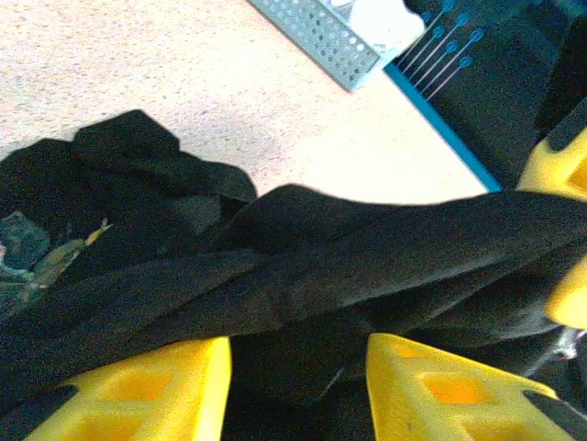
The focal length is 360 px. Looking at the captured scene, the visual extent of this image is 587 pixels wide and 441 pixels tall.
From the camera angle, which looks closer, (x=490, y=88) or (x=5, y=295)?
(x=5, y=295)

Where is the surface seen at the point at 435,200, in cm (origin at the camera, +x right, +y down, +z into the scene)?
(21.5, -2.9, 54.0)

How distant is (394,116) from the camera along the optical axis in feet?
1.984

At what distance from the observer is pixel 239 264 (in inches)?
3.24

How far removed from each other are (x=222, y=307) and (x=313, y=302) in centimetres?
2.0

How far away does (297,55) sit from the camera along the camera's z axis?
56.2 centimetres

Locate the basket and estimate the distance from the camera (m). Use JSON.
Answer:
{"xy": [321, 37], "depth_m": 0.541}

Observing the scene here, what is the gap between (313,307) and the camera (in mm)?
78

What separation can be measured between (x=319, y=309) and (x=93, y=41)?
0.454 metres

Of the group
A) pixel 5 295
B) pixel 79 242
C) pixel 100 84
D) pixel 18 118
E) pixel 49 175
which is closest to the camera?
pixel 5 295

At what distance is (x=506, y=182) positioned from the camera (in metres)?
0.654

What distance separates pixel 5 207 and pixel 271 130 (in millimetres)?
293

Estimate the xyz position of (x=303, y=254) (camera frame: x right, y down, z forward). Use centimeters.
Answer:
(0.2, 0.8, 8.2)

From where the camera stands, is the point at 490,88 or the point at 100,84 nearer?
the point at 100,84

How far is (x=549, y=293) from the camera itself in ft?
0.266

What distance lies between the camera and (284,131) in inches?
18.38

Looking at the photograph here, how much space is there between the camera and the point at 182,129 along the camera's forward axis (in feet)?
1.302

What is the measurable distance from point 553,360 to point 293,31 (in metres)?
0.570
